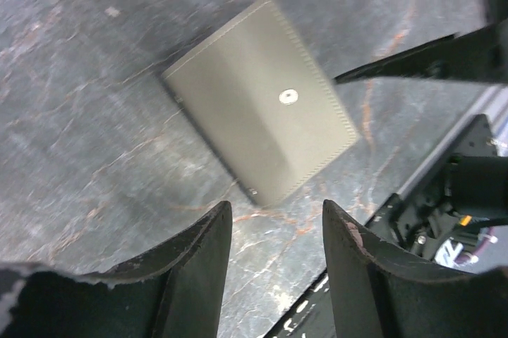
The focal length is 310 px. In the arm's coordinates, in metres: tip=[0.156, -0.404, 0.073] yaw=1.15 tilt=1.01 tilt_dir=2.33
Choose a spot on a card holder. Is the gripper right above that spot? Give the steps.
Card holder: at (249, 82)
Going straight down, the gripper lands at: (228, 199)
Error right in the image ≈ 0.000 m
Error up in the image ≈ 0.069 m
Image right, in the arm's axes = (cos(yaw), sin(yaw)) = (cos(1.15), sin(1.15)) = (0.408, 0.913)
Image up, in the arm's axes = (-sin(yaw), cos(yaw)) = (-0.913, 0.408)
Move = error right × image right + error up × image up = 0.000 × (0.408, 0.913) + 0.069 × (-0.913, 0.408) = (-0.063, 0.028) m
New position = tip + move = (0.156, -0.404) + (-0.063, 0.028) = (0.093, -0.376) m
Length of the move = √((-0.063)² + 0.028²) = 0.069 m
Lined up (within 0.02 m)? 0.069 ≥ 0.02, so no
